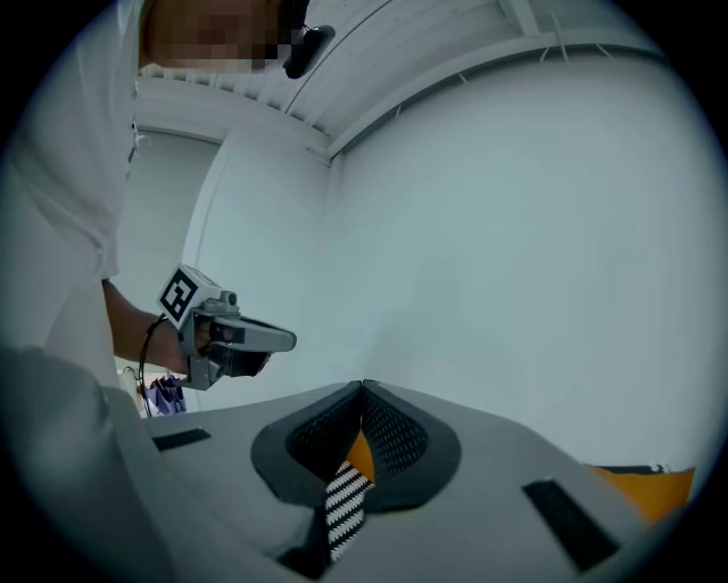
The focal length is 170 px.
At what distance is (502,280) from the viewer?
1.866ft

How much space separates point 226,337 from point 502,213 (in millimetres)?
951

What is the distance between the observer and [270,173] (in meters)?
1.26

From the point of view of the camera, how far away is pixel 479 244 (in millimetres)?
644

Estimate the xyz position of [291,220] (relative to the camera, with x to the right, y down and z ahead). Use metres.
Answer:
(-0.645, -0.695, 1.412)

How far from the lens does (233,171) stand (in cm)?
104.1

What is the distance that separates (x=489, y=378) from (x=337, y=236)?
1439 mm

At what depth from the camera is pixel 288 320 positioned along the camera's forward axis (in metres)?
1.35

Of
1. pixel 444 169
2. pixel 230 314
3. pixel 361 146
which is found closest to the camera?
pixel 230 314

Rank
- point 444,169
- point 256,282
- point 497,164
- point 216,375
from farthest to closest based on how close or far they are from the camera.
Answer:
point 256,282 > point 444,169 > point 497,164 > point 216,375

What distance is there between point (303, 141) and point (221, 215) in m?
1.23

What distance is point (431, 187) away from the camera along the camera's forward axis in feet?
2.75

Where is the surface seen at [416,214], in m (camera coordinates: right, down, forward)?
(0.307, -0.470, 0.899)

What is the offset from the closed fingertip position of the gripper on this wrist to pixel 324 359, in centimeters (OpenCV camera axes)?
(-30.9, 46.2, 124.9)

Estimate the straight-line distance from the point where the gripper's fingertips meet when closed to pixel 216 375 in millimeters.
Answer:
211

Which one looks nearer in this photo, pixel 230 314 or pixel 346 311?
pixel 230 314

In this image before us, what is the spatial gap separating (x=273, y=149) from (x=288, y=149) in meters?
0.17

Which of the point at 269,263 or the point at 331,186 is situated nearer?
the point at 269,263

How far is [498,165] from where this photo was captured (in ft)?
1.85

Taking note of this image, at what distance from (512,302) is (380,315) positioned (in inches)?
26.33

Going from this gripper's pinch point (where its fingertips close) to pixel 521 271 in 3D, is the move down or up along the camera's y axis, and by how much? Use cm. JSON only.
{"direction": "up", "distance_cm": 15.1}

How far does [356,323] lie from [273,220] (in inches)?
43.99

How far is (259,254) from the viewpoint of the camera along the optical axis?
4.004ft

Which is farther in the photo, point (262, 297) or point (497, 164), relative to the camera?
point (262, 297)

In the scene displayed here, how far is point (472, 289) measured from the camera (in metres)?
0.66

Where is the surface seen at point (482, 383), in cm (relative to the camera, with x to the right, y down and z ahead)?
(48.5, 34.8, 56.8)

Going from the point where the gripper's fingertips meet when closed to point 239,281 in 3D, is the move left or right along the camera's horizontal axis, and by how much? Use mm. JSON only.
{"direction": "left", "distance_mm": 908}
